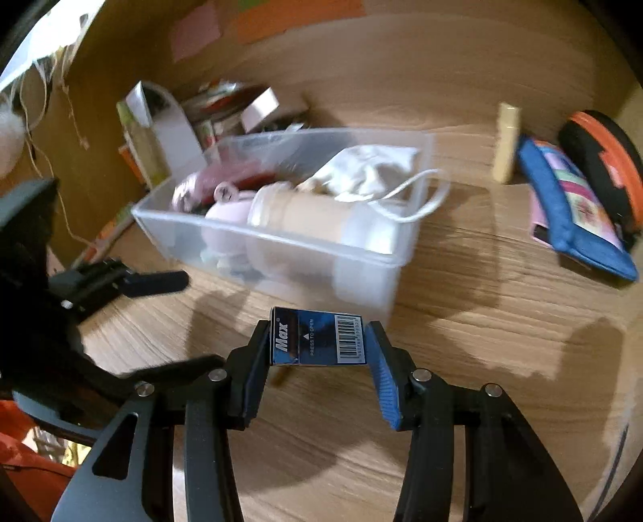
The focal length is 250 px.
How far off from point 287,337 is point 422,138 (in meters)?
0.193

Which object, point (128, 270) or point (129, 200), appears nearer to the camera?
point (128, 270)

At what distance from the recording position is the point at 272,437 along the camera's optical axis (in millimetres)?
118

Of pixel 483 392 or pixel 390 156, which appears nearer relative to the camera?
pixel 483 392

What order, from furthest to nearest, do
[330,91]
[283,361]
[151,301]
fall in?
[330,91]
[151,301]
[283,361]

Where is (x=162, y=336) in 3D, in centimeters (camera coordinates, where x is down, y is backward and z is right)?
(6.2, -18.2, -13.8)

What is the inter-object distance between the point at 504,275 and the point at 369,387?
137 millimetres

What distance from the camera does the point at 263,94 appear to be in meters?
0.268

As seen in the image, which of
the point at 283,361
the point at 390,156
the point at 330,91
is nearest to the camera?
the point at 283,361

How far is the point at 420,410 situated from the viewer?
0.061 m

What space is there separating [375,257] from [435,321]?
0.280ft

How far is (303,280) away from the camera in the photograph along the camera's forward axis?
14.7 cm

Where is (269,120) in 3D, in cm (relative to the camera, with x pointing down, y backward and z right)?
(-20.4, -29.8, -6.7)

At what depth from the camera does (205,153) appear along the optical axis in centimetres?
25.9

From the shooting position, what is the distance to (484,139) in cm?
24.2

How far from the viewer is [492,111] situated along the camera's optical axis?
20.9 cm

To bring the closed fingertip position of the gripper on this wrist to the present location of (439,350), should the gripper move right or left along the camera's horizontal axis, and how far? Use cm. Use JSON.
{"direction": "right", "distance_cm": 7.4}

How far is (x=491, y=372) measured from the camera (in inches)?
4.49

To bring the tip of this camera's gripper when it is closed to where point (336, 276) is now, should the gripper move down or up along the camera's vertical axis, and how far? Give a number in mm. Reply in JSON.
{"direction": "up", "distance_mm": 31}

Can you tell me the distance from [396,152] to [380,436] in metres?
0.208

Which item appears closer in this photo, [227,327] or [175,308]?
[227,327]

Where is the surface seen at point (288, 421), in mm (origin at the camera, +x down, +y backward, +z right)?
(90, -124, -17)

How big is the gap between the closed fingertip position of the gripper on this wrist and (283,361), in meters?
0.034

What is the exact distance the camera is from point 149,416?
5.0 cm

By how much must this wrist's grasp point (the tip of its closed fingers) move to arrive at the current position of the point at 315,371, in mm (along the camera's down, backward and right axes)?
(28, -14, -3)

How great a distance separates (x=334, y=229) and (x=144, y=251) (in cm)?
28.7

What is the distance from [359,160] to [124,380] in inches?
7.97
